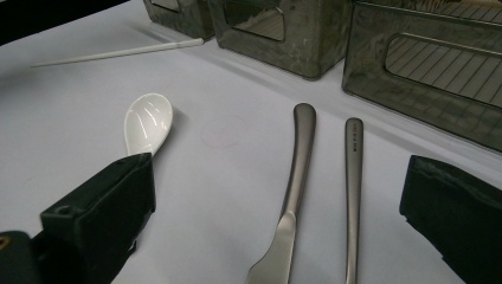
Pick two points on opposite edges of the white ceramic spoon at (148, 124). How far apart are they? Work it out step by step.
True span ≈ 4.1 cm
Edges: (124, 124), (171, 124)
Apparent span = 171 - 124 = 47 px
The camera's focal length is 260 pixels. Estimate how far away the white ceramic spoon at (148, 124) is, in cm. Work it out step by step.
Distance = focal length × true span / apparent span = 260 × 4.1 / 47 = 22.7 cm
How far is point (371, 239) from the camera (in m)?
0.14
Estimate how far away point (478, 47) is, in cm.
14.1
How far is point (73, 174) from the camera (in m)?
0.20
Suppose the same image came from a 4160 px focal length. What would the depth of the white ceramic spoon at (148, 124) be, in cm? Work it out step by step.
Distance = focal length × true span / apparent span = 4160 × 4.1 / 47 = 362.9 cm
